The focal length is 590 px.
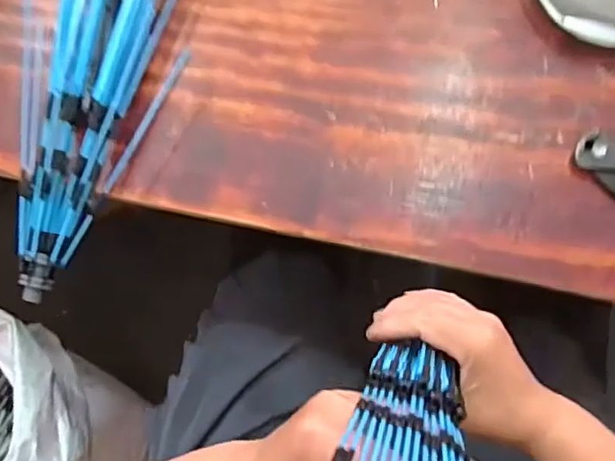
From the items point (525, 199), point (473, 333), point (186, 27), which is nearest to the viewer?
point (473, 333)

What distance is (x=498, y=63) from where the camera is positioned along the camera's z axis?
0.474 meters

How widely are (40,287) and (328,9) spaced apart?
0.312 m

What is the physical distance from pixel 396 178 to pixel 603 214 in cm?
15.3

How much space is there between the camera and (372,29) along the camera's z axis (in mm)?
488

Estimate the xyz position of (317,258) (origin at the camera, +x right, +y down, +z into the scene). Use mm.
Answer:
(11, 33, 663)

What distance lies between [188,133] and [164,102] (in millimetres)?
34

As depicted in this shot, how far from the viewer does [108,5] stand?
1.539 feet

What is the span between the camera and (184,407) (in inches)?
22.50

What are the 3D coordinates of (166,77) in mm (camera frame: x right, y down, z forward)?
(-114, -121, 491)

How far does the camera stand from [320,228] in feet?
1.489

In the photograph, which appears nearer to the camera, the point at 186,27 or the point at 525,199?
the point at 525,199

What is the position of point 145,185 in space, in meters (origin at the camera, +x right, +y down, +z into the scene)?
(-0.129, -0.034, 0.474)

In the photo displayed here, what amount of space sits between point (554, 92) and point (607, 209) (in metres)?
0.098

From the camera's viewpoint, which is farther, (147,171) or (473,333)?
(147,171)

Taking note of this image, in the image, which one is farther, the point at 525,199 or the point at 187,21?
the point at 187,21

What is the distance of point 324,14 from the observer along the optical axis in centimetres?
49.2

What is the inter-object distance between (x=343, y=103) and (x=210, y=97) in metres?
0.106

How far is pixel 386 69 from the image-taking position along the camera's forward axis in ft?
1.574

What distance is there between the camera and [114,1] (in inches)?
18.56

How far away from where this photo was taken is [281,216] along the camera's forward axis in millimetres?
458

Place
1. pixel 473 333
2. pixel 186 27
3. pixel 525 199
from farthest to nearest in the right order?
pixel 186 27 → pixel 525 199 → pixel 473 333
